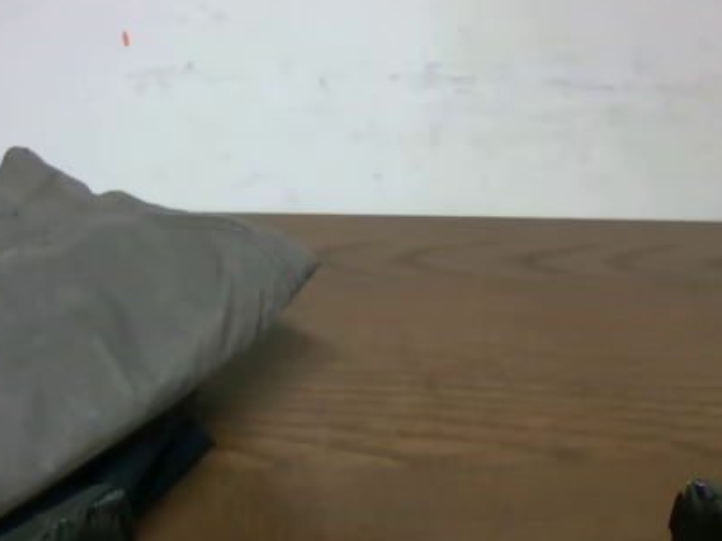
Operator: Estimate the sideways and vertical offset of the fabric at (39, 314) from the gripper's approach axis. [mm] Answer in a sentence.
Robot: The sideways and vertical offset from the gripper's axis to the fabric at (39, 314) is 148 millimeters left and 32 millimeters down.
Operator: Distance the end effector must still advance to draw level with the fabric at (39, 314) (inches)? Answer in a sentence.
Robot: The forward distance from the fingertips along the approach axis to the fabric at (39, 314) is 5.3 inches.
